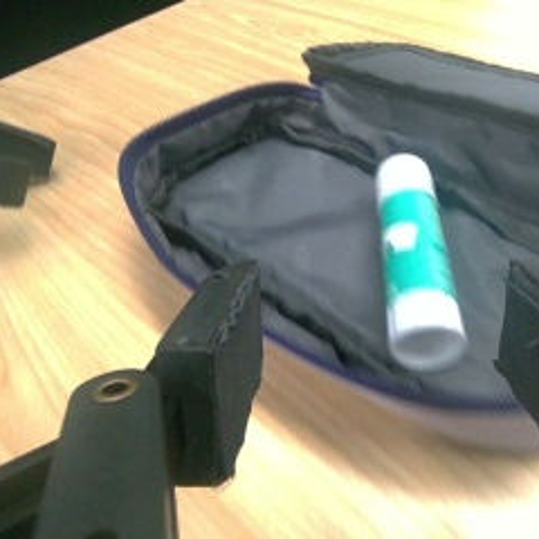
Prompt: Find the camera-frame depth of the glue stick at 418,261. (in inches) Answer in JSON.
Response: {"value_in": 6.8}

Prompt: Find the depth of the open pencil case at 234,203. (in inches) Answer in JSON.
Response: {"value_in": 9.6}

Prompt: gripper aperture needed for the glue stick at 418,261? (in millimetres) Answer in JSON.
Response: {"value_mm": 24}

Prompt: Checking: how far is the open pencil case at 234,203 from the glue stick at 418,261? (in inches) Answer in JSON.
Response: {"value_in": 4.4}

